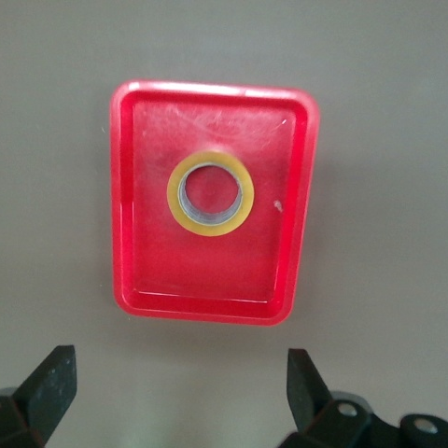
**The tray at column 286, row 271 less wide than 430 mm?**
yes

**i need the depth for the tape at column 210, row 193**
roughly 51.6 cm

